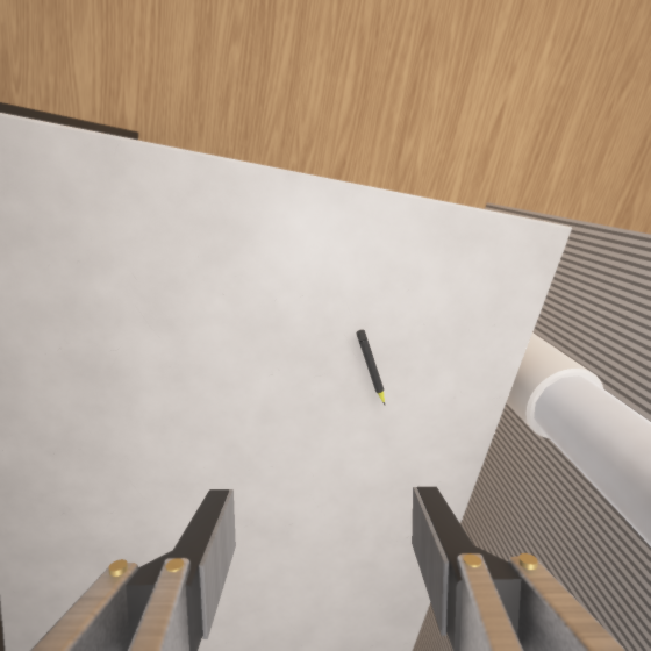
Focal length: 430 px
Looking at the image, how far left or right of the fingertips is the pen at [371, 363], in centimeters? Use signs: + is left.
-5.1
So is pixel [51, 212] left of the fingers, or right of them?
left
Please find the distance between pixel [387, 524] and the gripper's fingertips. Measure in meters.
0.423
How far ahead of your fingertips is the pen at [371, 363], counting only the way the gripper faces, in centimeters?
28.4
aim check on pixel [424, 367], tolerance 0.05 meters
No.
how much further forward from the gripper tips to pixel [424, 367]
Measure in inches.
11.8
